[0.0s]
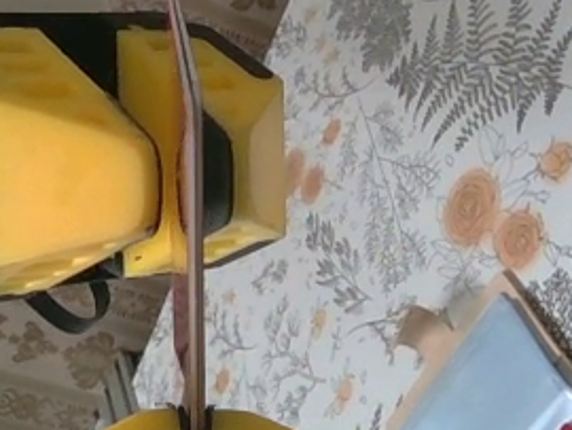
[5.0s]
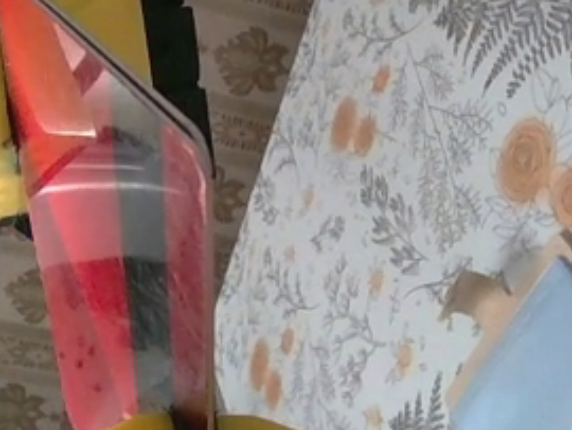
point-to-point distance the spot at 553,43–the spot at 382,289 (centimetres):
17.8
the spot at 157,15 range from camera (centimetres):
19.9
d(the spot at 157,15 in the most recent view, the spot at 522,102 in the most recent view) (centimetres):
25.2
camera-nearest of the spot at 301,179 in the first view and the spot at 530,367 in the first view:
spot at 530,367 in the first view
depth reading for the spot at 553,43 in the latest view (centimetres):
39.1
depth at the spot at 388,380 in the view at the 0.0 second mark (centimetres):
45.2
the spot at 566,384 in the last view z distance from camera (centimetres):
33.3
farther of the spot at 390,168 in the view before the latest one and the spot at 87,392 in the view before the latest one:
spot at 87,392 in the view before the latest one
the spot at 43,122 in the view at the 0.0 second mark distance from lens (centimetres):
12.9
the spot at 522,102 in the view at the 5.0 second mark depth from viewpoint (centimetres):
40.6
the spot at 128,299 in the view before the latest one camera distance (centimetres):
84.8
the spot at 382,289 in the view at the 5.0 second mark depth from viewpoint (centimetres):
50.1
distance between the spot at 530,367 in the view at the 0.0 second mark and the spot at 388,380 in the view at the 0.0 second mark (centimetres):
11.0
